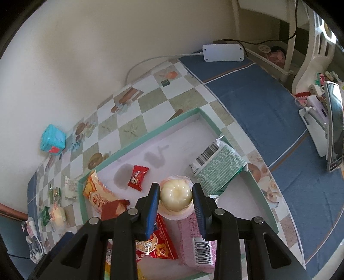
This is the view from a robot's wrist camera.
Query: Is the green-and-white packet seen at (217, 170) farther from the camera than the pink packet seen at (193, 236), or is it the other way around?
Result: The green-and-white packet
Query: Quick one: the tray seen at (150, 137) nearer the lens than the white adapter seen at (222, 52)?
Result: Yes
Query: Between the green-and-white packet seen at (217, 170) and the spot at pixel (201, 78), what's the distance?
Result: Approximately 23.8 cm
Query: How far is the red packet seen at (159, 245) from where the picture was taken?
Result: Approximately 14.7 cm
Query: Estimate the real-world distance between the white adapter seen at (222, 52) and the pink packet seen at (193, 236).
Result: Approximately 41.6 cm
Query: From this vantage point, how far off is the cream pudding cup seen at (176, 194)?
Result: Approximately 10.8 cm
Query: does the spot at pixel (104, 240) sit further than 4 cm away from the lens
Result: Yes
Query: What's the as-the-crow-flies distance from the tray seen at (150, 137) to the cream pudding cup seen at (176, 194)?
Result: Approximately 14.2 cm
